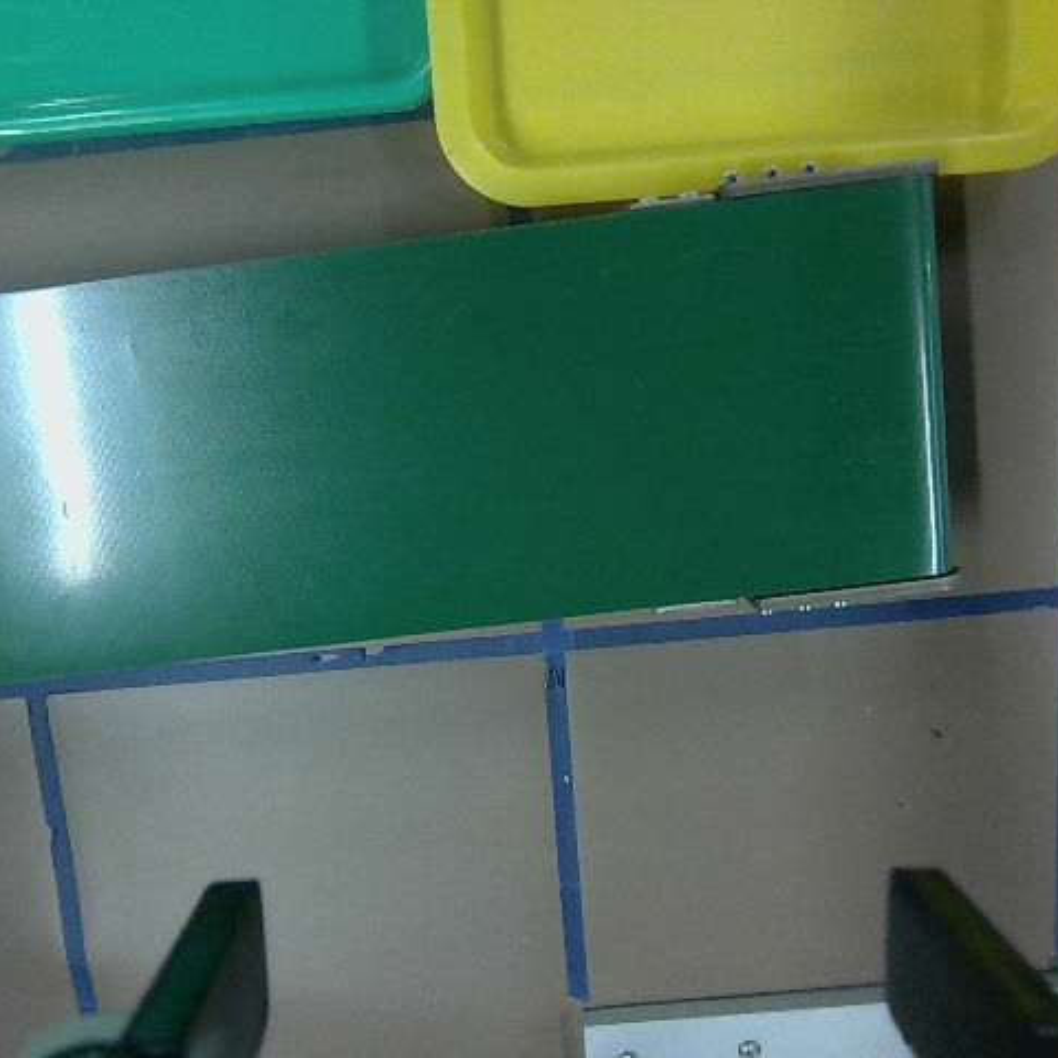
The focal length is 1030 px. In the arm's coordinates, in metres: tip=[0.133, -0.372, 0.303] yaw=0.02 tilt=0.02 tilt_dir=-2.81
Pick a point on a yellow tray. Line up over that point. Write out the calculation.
Yellow tray: pixel (569, 100)
Spot straight below the gripper: (535, 605)
Gap right in the image ≈ 0.020 m
Gap up in the image ≈ 0.206 m
Image right, in the arm's axes = (cos(yaw), sin(yaw)) = (cos(0.02), sin(0.02)) = (1.000, 0.020)
Image up, in the arm's axes = (-sin(yaw), cos(yaw)) = (-0.020, 1.000)
Move = gap right × image right + gap up × image up = 0.020 × (1.000, 0.020) + 0.206 × (-0.020, 1.000) = (0.016, 0.206) m
Goal = tip + move = (0.133, -0.372) + (0.016, 0.206) = (0.149, -0.166) m
Length of the move = √(0.016² + 0.206²) = 0.207 m
Lined up before the move (within 0.02 m)? 0.207 ≥ 0.02, so no
